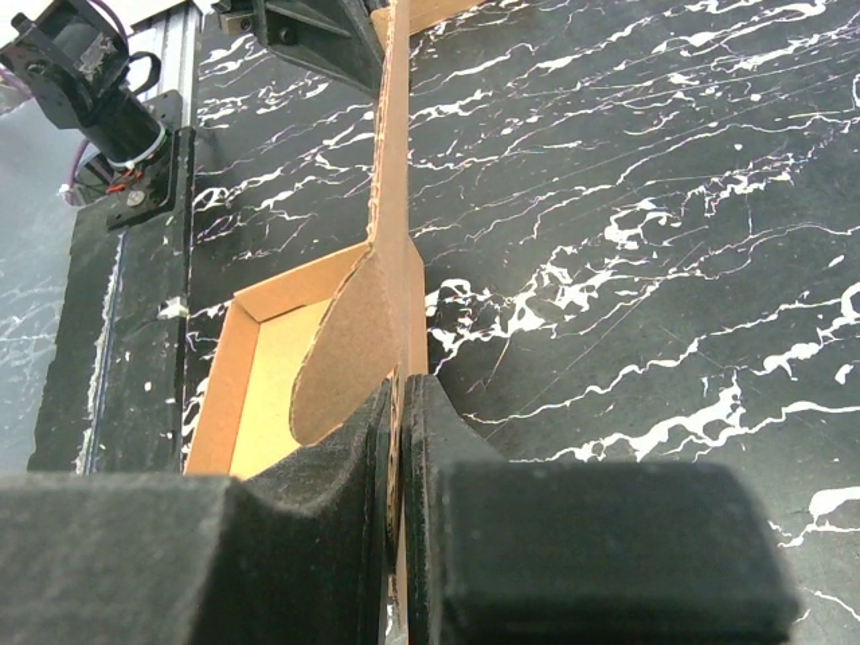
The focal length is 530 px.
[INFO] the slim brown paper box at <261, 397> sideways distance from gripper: Left: 97 millimetres.
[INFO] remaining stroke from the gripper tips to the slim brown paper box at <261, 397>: 98 millimetres.
